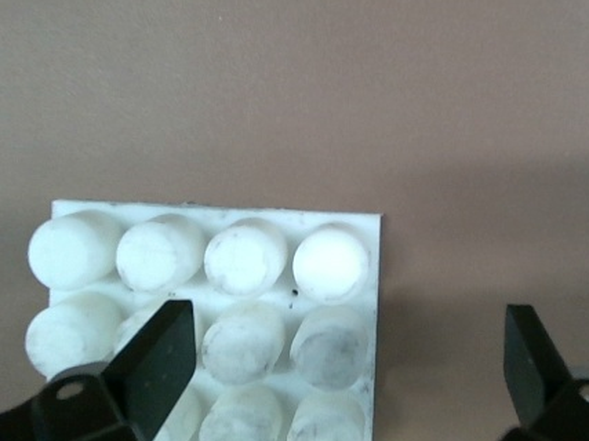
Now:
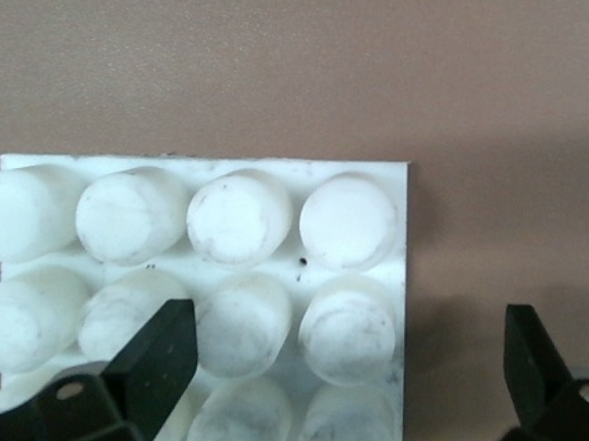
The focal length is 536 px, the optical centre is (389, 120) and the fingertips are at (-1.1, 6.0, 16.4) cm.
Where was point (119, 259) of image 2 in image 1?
[150, 290]
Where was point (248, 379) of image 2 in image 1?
[249, 387]
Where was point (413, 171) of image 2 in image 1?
[384, 222]
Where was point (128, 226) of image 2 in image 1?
[158, 264]
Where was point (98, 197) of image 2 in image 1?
[135, 241]
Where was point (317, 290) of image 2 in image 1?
[305, 316]
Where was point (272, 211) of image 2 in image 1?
[271, 254]
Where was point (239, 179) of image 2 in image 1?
[246, 229]
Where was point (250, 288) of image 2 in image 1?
[253, 314]
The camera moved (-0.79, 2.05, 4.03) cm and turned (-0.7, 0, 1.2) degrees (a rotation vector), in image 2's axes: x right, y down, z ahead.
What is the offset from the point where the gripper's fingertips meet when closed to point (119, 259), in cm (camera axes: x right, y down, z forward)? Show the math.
Same point in image 1: (150, 290)
Lens distortion: small
Corrected for the turn = (150, 290) rotated by (0.7, 0, -1.2) degrees = (154, 288)
Disparity in x = 154 − 119 = 35 px
Pixels from centre = 154 − 389 = -235 px
Depth = (focal length × move right − pixels from centre × move ahead) / disparity = (536 × (-0.79) − (-235) × 4.03) / 35 = (-423.44 − (-947.05)) / 35 = 523.61 / 35 = 15.0 cm
Right of the camera = (x − centre x) × depth / focal length = (119 − 389) × 15.0 / 536 = -7.6 cm
Down from the camera = (y − centre y) × depth / focal length = (259 − 120) × 15.0 / 536 = 3.9 cm
From the fingertips = (right, down, depth) − fingertips = (-7.6, 3.9, 15.0) − (-1.1, 6.0, 16.4) = (-6.5, -2.1, -1.4) cm
Between the fingers? no
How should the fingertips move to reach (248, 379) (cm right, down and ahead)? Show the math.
Same point in image 1: (249, 387)
Lens distortion: small
Corrected for the turn = (249, 387) rotated by (0.7, 0, -1.2) degrees = (255, 382)
Disparity in x = 255 − 248 = 7 px, too small to triangulate
Depth by eye ≈ 16.4 cm
Right of the camera = (x − centre x) × depth / focal length = (248 − 389) × 16.4 / 536 = -4.3 cm
Down from the camera = (y − centre y) × depth / focal length = (379 − 120) × 16.4 / 536 = 7.9 cm
From the fingertips = (right, down, depth) − fingertips = (-4.3, 7.9, 16.4) − (-1.1, 6.0, 16.4) = (-3.2, 1.9, 0.0) cm
Between the fingers? no
